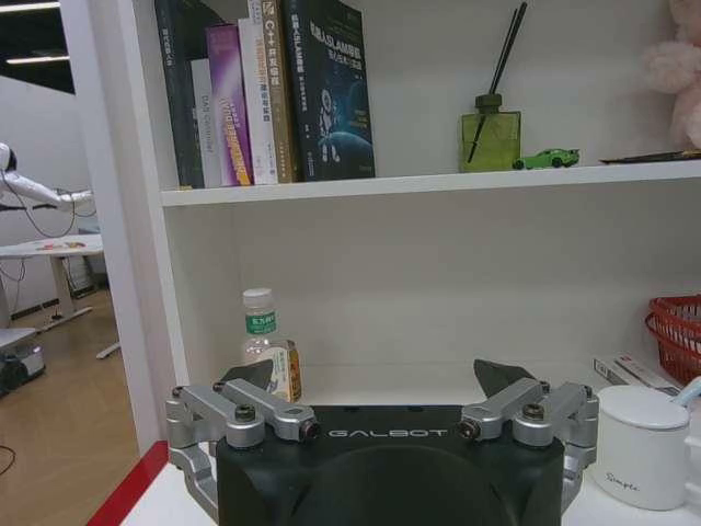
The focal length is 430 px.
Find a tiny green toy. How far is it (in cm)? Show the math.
Location: (547, 159)
Edges: (517, 160), (578, 157)
Size in the image = √((578 − 517)² + (160 − 157)²) = 61 px
Actual size ≈ 7.0 cm
Depth = focal length × actual size / size in the image = 430 × 7.0 / 61 = 49.3 cm
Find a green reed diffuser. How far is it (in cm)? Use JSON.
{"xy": [490, 133], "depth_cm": 64.0}
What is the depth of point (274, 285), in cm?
72.8
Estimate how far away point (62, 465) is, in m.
1.705
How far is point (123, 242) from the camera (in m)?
0.763
